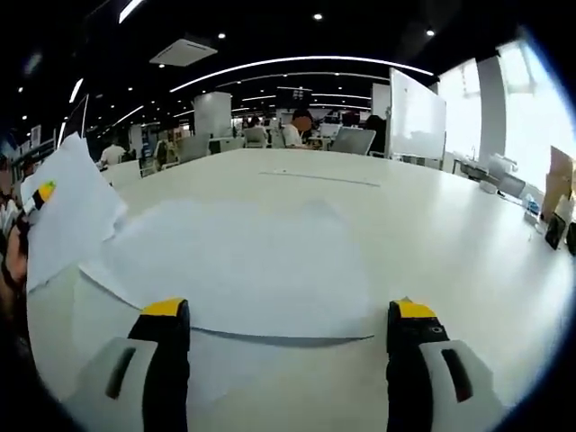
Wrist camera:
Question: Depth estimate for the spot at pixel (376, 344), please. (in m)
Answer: 0.086

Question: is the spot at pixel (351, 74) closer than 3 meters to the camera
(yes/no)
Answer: no

